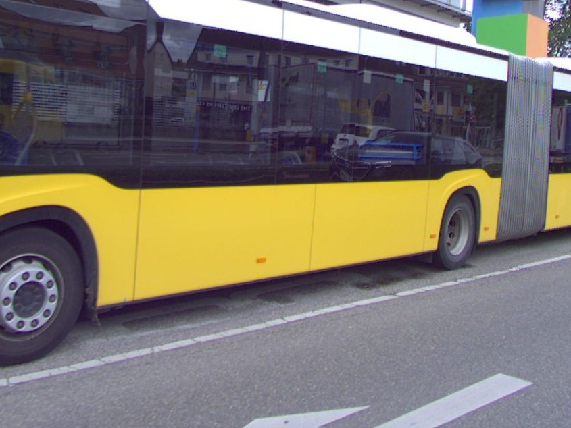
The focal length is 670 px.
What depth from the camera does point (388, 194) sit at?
24.6ft

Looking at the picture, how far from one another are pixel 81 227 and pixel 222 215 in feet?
4.40

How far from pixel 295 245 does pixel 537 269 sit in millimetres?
4012

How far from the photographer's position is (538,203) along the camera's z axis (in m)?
10.6

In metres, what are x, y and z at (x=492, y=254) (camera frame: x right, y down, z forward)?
(2.94, 0.54, 10.04)

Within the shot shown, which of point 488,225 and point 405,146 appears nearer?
point 405,146

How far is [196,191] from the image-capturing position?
5464mm

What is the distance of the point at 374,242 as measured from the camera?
24.3 feet

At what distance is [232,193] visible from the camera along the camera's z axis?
576cm

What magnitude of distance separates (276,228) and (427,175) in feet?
8.20

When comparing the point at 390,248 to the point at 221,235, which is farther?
the point at 390,248

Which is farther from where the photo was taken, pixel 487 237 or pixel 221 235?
pixel 487 237

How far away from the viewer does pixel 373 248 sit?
7.42 metres

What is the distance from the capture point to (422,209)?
8.02 metres

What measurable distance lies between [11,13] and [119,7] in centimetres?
85

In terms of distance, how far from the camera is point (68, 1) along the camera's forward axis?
4405 millimetres

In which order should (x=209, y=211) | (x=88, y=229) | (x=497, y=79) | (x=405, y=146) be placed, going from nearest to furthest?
(x=88, y=229) < (x=209, y=211) < (x=405, y=146) < (x=497, y=79)

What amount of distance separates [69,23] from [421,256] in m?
5.58

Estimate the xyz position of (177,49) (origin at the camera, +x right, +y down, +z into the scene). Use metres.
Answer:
(-1.01, -1.49, 6.13)

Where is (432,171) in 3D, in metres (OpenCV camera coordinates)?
(1.75, -0.50, 8.25)

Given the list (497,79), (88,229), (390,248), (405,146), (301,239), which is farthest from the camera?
(497,79)

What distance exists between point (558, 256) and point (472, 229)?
184 centimetres

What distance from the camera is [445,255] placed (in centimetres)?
867
